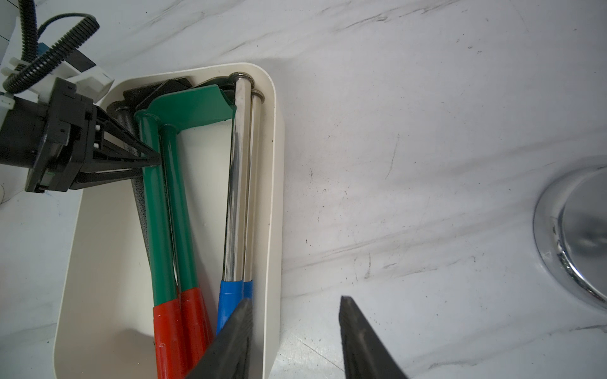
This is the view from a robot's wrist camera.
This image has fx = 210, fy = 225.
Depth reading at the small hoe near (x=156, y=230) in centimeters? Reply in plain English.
Approximately 26.5 centimeters.
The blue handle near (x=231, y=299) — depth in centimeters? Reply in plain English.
It's about 23.3 centimeters away.
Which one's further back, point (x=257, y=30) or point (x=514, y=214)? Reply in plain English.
That's point (x=257, y=30).
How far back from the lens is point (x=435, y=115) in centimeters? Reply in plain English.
Roughly 29.3 centimeters from the viewpoint.
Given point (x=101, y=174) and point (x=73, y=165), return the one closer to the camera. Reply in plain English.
Point (x=73, y=165) is nearer the lens.
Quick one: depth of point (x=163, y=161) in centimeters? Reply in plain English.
Around 30.9 centimeters.
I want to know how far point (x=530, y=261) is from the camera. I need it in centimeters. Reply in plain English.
Around 24.6 centimeters.
